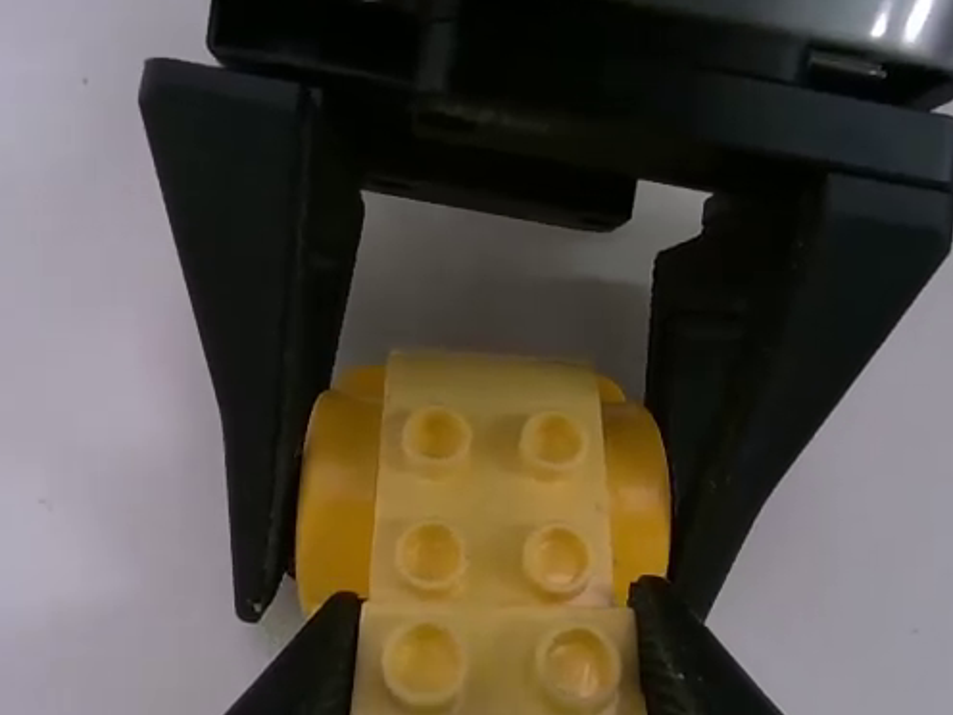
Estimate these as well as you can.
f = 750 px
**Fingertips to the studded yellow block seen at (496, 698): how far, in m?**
0.013 m.

